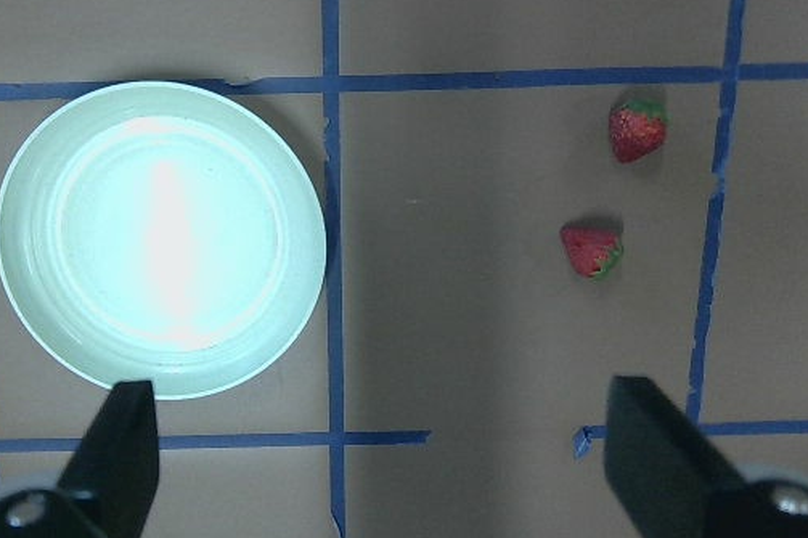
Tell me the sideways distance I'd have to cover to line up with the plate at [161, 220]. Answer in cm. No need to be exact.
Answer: That's 12 cm to the left.
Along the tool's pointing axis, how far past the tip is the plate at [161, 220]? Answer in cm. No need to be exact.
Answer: 30 cm in the pointing direction.
